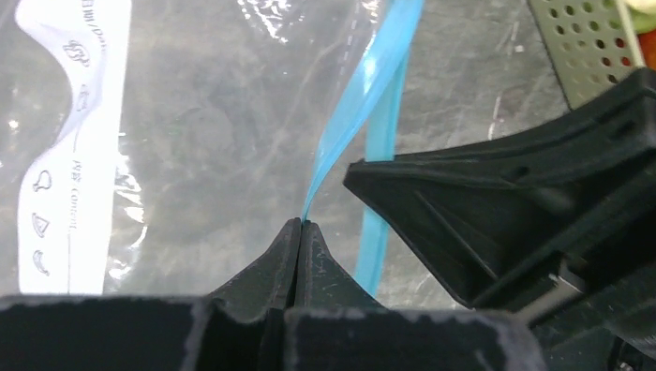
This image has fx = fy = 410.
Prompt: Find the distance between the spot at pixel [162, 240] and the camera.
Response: 29.3cm

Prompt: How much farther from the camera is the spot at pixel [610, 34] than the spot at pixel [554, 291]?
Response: 14.6cm

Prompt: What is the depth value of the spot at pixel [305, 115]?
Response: 30.1cm

